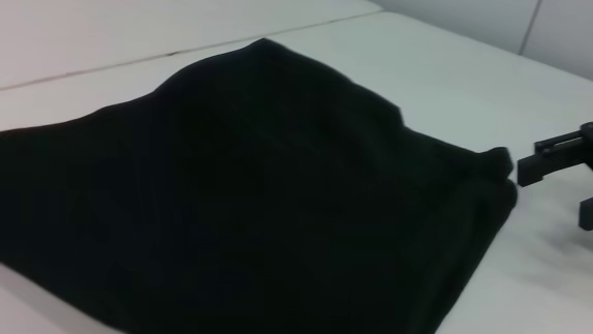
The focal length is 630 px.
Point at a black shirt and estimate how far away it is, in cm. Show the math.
Pixel: (248, 224)
Edge pixels: (41, 126), (447, 314)
Size in the image = √((447 - 41)² + (314 - 126)²) = 447 px
Physical size ≈ 26.8 cm
Distance = focal length × physical size / size in the image = 630 × 26.8 / 447 = 37.8 cm
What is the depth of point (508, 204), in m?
0.442
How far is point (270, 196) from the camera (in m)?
0.380
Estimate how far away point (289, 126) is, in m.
0.476
